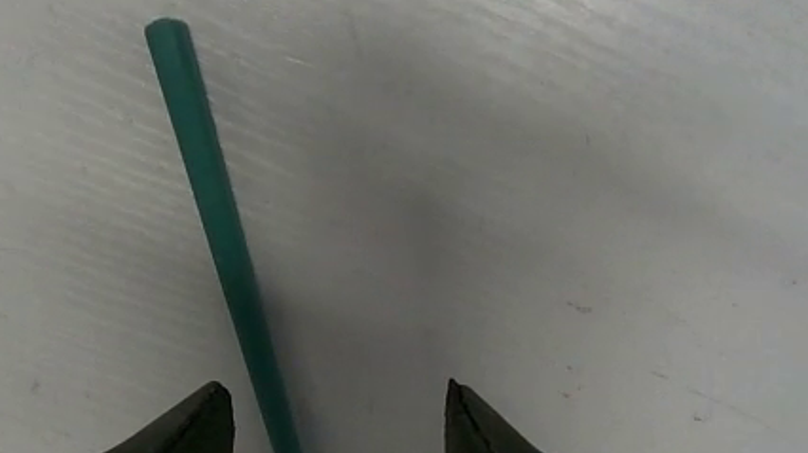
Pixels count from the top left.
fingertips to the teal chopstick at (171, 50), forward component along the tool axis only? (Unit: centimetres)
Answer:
Looks like 4.5 centimetres.
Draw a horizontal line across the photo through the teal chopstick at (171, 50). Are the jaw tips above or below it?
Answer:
The jaw tips appear below the teal chopstick at (171, 50) in the photo.
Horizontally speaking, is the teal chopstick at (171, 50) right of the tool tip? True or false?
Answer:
False
